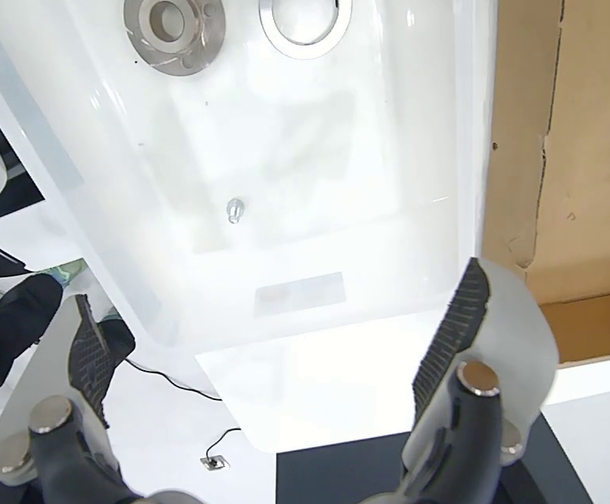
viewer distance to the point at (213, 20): 0.212 metres
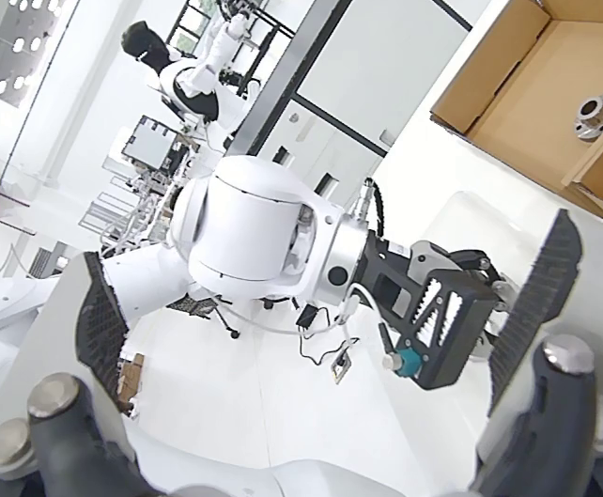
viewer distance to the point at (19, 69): 4.921 metres
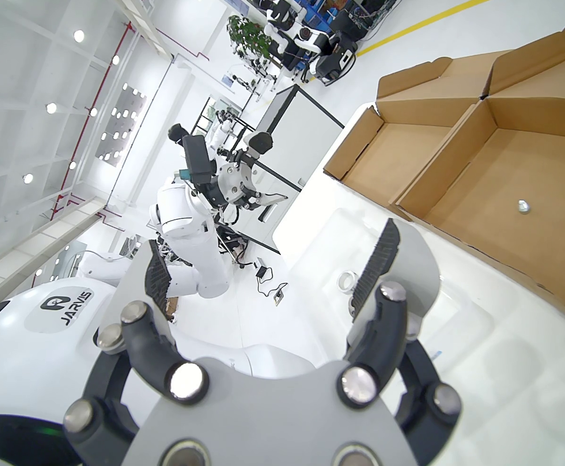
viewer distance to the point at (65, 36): 2.841 metres
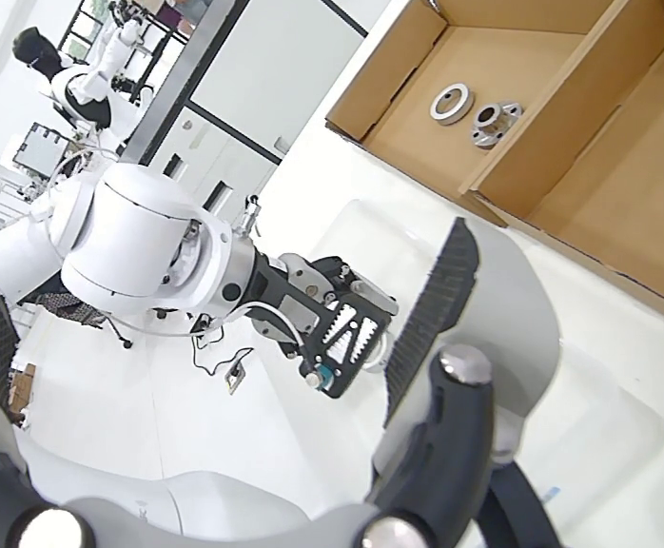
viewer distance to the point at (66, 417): 3.345 metres
